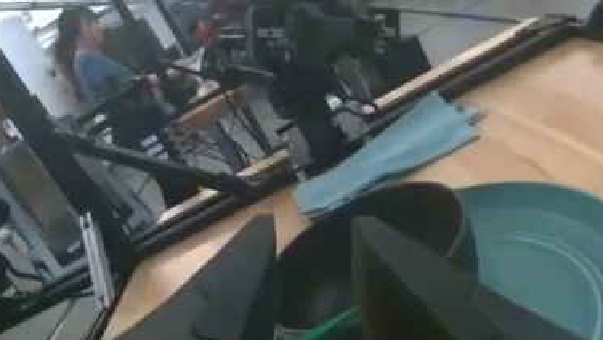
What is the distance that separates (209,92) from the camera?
2.254 metres

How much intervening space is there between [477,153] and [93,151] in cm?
52.9

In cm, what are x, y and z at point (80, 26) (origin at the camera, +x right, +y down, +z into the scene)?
(-123.3, -80.2, 281.8)

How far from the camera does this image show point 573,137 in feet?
1.662

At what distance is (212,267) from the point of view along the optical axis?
7.9 cm

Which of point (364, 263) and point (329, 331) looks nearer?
point (364, 263)

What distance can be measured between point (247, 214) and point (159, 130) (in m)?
1.580

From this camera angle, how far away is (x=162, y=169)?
770 millimetres

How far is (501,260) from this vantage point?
38.9 cm

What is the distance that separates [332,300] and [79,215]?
1.737 feet

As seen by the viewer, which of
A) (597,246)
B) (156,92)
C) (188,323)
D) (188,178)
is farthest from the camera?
(156,92)

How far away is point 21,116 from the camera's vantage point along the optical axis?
0.727m

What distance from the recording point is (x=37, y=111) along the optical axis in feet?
2.400

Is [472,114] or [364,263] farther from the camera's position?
[472,114]

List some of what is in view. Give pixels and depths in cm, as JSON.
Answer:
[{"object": "plate", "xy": [578, 265], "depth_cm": 34.4}]

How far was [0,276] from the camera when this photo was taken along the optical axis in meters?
0.799

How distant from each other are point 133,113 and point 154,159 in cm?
152.6

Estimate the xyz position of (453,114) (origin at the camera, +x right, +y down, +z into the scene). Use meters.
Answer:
(0.187, -0.069, 0.657)
